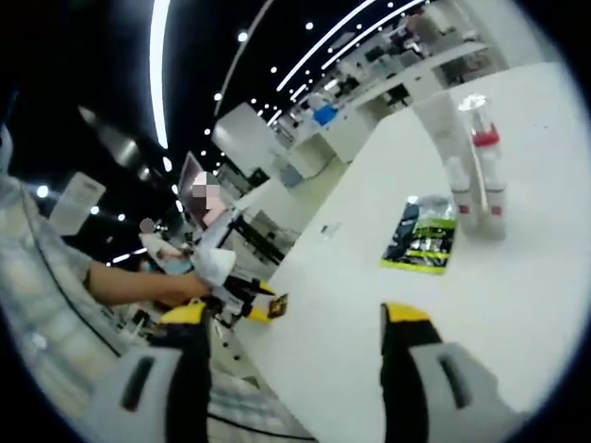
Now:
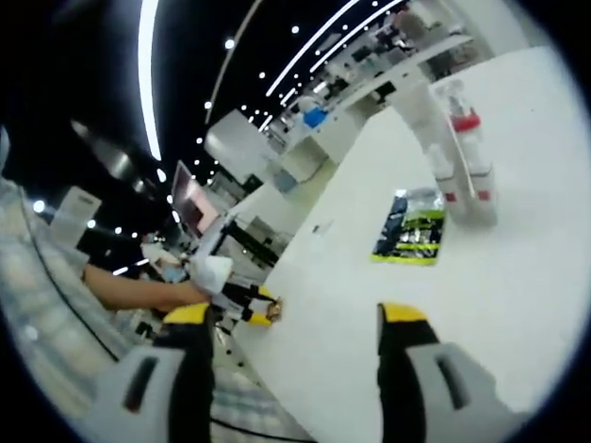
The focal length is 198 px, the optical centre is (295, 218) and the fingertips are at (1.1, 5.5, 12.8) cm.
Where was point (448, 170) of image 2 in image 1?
[464, 182]
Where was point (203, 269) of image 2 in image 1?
[206, 261]
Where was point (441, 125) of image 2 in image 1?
[461, 139]
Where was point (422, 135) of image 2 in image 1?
[442, 147]
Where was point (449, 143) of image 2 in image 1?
[467, 157]
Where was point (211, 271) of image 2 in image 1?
[214, 264]
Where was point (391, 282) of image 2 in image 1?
[400, 287]
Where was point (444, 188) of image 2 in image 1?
[459, 199]
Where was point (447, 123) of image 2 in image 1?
[467, 136]
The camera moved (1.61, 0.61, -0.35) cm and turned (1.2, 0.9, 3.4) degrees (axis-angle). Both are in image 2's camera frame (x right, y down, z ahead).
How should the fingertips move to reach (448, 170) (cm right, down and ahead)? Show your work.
Same point in image 1: (464, 182)
Lens distortion: too large to triangulate
Depth: about 16.5 cm
Right of the camera: about 16.8 cm
Down from the camera: about -5.4 cm
Offset = (right, down, depth) - fingertips = (16.8, -5.4, 16.5) - (1.1, 5.5, 12.8) = (15.7, -10.9, 3.7) cm
Between the fingers? no
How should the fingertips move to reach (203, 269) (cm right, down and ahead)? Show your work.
Same point in image 1: (206, 261)
Lens distortion: small
Corrected for the turn = (206, 261) rotated by (-1.2, -0.9, -3.4) degrees = (205, 271)
Disparity in x = 205 - 203 = 2 px, too small to triangulate
Depth: about 30.4 cm
Right of the camera: about -15.8 cm
Down from the camera: about 8.6 cm
Offset = (right, down, depth) - fingertips = (-15.8, 8.6, 30.4) - (1.1, 5.5, 12.8) = (-16.9, 3.1, 17.6) cm
Between the fingers? no
